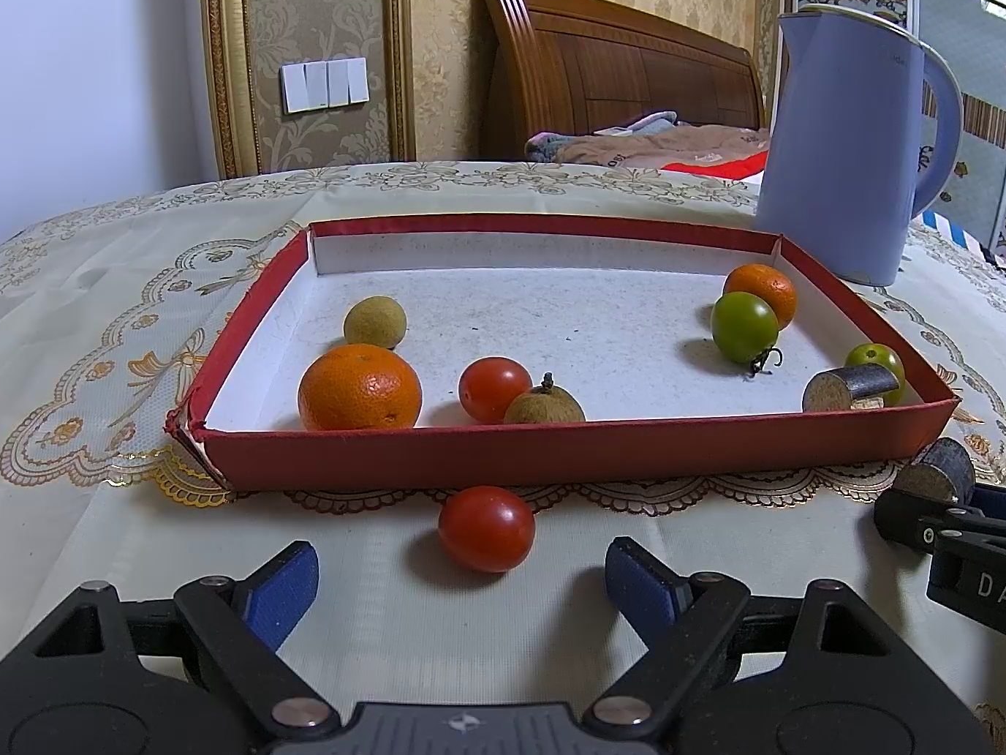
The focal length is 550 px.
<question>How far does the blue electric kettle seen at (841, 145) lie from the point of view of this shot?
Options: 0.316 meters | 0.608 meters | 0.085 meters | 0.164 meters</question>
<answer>0.316 meters</answer>
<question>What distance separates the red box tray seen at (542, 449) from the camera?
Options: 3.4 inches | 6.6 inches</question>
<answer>6.6 inches</answer>
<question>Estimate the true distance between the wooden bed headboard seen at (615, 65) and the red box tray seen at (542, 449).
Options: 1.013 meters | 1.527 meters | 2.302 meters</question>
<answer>1.527 meters</answer>
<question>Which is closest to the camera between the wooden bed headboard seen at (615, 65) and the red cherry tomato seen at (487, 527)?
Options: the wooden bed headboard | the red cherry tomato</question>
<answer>the red cherry tomato</answer>
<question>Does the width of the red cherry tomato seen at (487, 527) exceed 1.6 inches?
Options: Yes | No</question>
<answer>No</answer>
